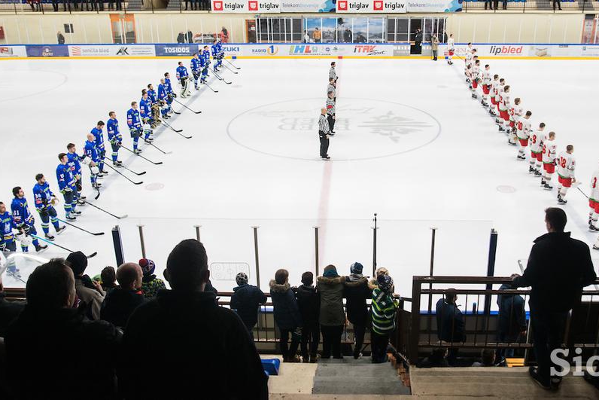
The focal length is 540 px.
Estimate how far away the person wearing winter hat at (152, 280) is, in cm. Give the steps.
Edge pixels: (138, 260), (157, 294)
Actual span ~ 30.5 cm
Span in pixels = sqrt((157 - 138)**2 + (294 - 260)**2) = 39 px
Depth = focal length * actual span / span in pixels = 540 * 30.5 / 39 = 422.3 cm
